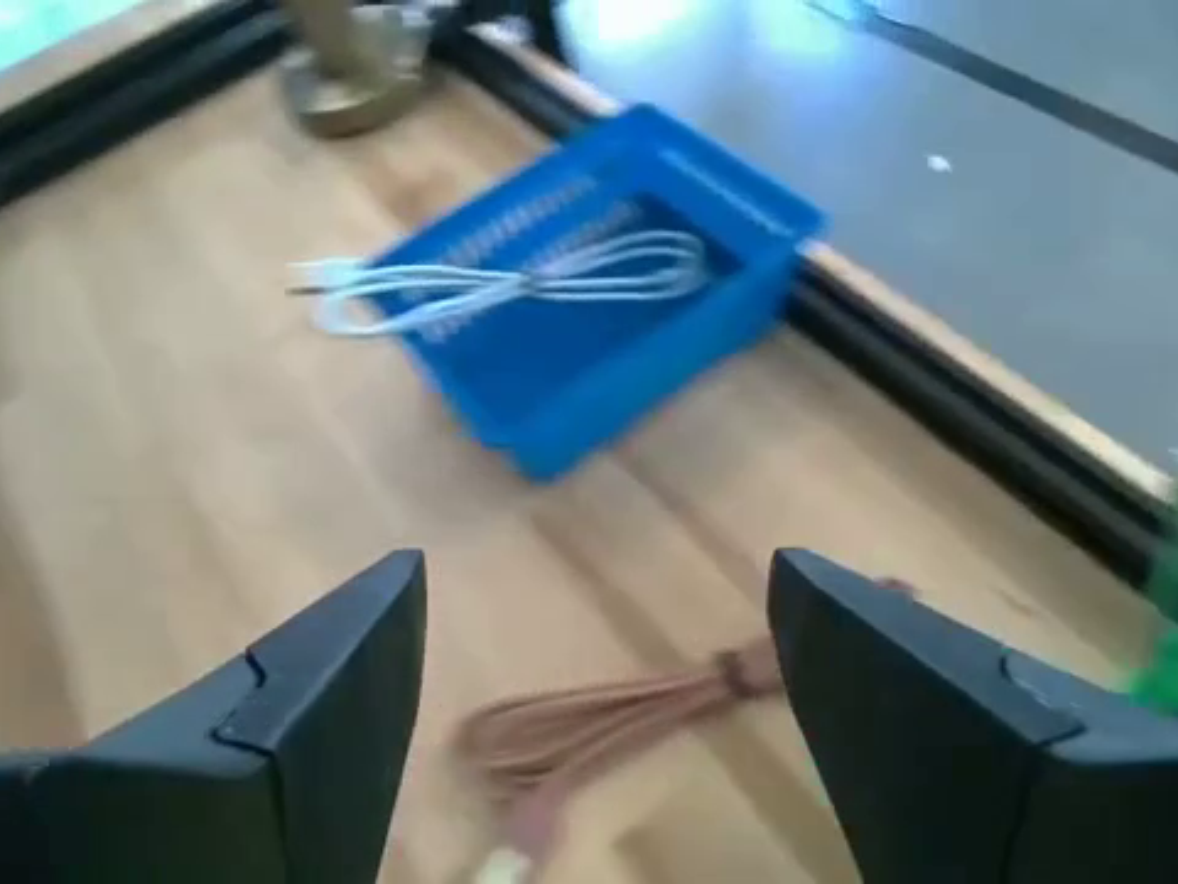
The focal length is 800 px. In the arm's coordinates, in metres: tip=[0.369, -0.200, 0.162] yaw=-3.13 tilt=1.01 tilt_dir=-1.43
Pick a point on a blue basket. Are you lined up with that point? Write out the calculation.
Blue basket: pixel (592, 246)
Going straight down, the gripper lands at: (683, 830)
Error right in the image ≈ -0.013 m
Error up in the image ≈ 0.242 m
Image right, in the arm's axes = (cos(yaw), sin(yaw)) = (cos(-3.13), sin(-3.13)) = (-1.000, -0.012)
Image up, in the arm's axes = (-sin(yaw), cos(yaw)) = (0.012, -1.000)
Move = error right * image right + error up * image up = -0.013 * (-1.000, -0.012) + 0.242 * (0.012, -1.000) = (0.016, -0.242) m
New position = tip + move = (0.369, -0.200) + (0.016, -0.242) = (0.385, -0.442) m
Distance to move = sqrt(0.016^2 + (-0.242)^2) = 0.243 m
Lined up (within 0.02 m)? 0.243 >= 0.02, so no
